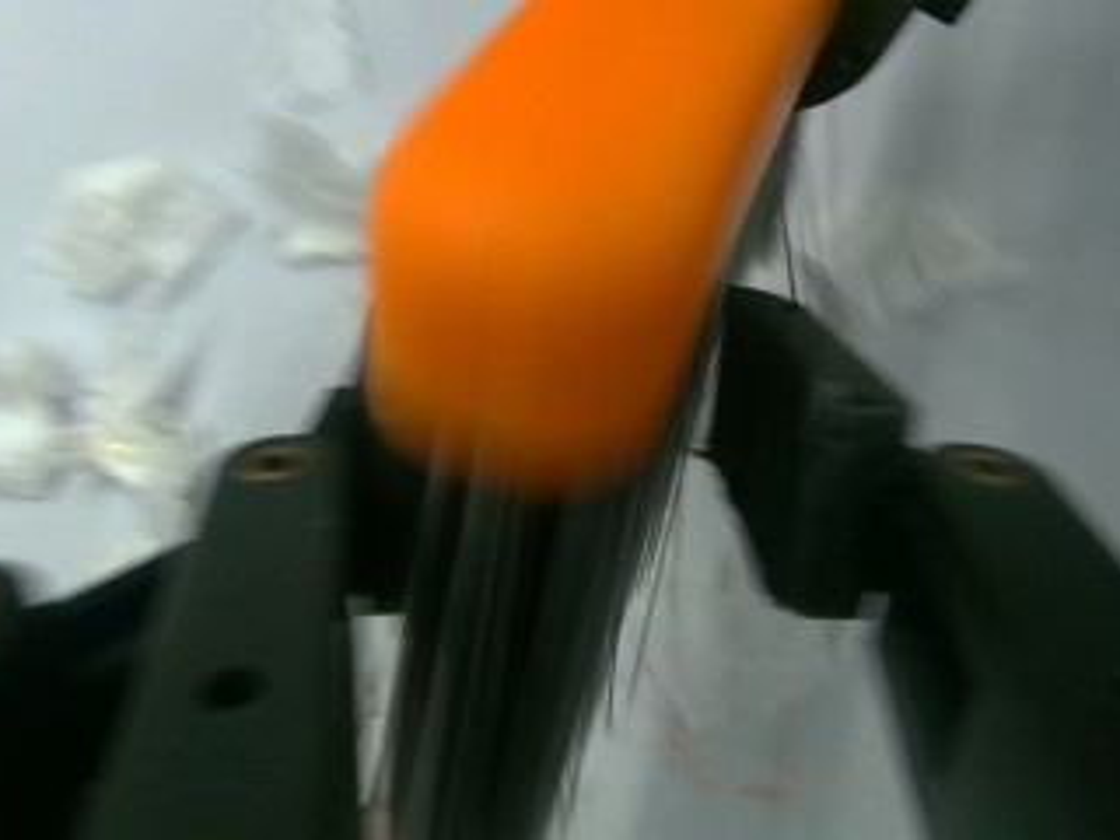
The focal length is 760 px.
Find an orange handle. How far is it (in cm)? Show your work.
Pixel: (572, 169)
Endpoints: (405, 138), (719, 267)
Size in the image = √((719 - 405)² + (267 - 138)²) = 339 px
Physical size ≈ 3.1 cm
Distance = focal length · physical size / size in the image = 760 · 3.1 / 339 = 6.9 cm
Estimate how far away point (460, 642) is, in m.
0.081
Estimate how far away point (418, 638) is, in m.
0.083
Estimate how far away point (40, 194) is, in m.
0.264
